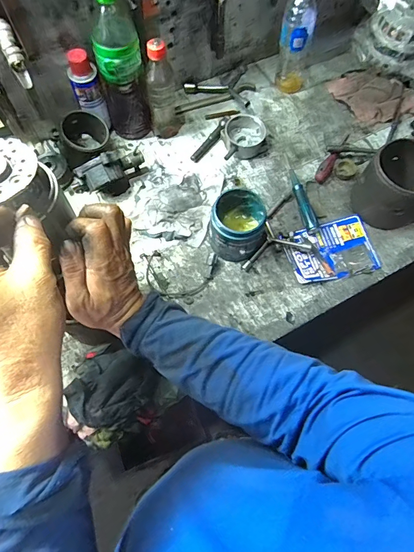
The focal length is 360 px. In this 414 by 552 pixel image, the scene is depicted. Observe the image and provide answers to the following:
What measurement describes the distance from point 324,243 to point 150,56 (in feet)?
1.47

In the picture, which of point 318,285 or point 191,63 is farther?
point 191,63

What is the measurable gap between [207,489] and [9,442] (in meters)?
0.19

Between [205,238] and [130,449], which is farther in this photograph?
[130,449]

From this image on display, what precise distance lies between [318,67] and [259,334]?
0.65 m

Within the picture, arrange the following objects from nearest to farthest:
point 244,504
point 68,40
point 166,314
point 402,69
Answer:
point 244,504
point 166,314
point 68,40
point 402,69

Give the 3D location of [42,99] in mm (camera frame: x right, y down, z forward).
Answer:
(-304, -326, 671)

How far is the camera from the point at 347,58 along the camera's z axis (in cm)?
86.4

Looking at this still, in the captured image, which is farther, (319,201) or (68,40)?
(319,201)

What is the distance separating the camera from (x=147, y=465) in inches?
50.55

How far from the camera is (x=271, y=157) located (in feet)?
2.48

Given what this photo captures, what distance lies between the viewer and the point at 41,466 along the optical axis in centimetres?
24.7

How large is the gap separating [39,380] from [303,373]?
0.854 ft

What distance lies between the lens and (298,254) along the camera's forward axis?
67.3 centimetres

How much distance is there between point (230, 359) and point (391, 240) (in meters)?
0.47

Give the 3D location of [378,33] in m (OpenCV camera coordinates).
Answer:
(0.362, -0.511, 0.764)

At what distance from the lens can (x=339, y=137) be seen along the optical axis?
0.78m

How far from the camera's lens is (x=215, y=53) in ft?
2.49

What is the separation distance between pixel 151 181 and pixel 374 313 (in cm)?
123.7

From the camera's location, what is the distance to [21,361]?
240 mm

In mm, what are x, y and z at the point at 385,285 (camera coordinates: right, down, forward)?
(768, 43, 1565)

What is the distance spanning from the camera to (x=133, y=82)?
652 mm

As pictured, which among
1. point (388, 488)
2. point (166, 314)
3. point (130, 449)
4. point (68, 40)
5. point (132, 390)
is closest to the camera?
point (388, 488)
